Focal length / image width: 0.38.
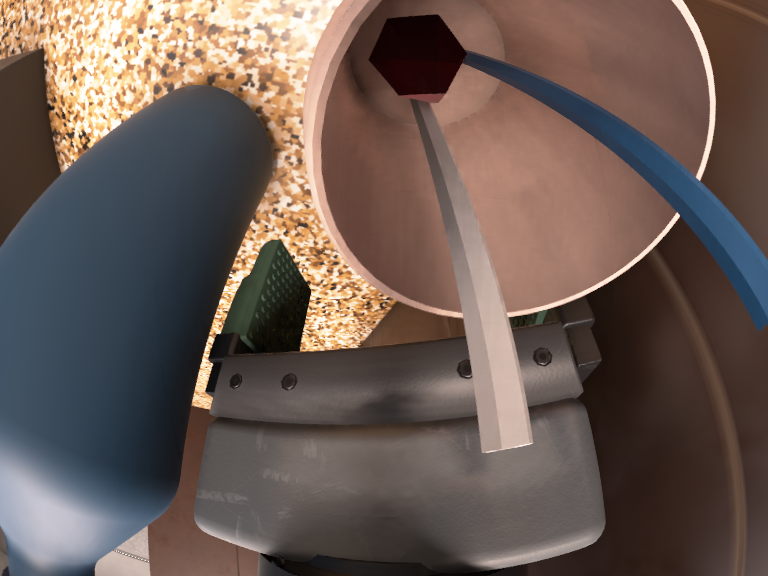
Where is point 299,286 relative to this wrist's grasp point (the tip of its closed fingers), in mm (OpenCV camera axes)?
(-45, 16, 7)

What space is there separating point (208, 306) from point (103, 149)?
0.063 meters

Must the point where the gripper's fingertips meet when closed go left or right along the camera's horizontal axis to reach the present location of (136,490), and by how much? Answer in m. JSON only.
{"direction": "left", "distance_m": 0.056}

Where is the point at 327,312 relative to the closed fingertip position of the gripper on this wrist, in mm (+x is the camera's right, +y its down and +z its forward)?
(-55, 39, 132)

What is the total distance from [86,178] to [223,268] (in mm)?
56

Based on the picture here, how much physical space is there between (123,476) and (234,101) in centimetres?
13.8

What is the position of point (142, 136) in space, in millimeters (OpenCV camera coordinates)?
(-76, -48, 60)

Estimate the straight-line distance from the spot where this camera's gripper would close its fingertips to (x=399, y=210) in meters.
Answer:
0.053

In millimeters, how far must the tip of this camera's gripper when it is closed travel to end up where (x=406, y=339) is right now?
111

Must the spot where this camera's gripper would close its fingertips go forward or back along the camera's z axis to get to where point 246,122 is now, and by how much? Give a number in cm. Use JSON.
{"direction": "back", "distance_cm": 2.8}

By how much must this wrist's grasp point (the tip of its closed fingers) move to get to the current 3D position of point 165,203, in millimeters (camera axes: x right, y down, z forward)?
(-63, -6, -69)

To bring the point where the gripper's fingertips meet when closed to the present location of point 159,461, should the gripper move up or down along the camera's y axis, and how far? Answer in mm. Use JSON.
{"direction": "down", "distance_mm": 57}

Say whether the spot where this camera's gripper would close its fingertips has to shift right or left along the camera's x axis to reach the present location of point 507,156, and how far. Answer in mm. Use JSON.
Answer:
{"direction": "right", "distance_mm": 43}

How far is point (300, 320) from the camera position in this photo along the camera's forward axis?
0.132m

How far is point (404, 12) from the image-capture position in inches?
3.19

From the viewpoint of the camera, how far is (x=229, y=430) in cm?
6.1

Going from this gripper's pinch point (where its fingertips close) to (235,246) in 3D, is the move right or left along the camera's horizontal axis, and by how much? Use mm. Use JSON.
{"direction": "left", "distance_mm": 60}

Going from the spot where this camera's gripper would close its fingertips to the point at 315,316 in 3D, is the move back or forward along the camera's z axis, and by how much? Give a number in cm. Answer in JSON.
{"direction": "forward", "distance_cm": 13.7}

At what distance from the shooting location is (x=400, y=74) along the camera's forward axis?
26mm

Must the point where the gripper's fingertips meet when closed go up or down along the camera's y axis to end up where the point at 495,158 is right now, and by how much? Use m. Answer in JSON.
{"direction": "up", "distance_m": 0.033}
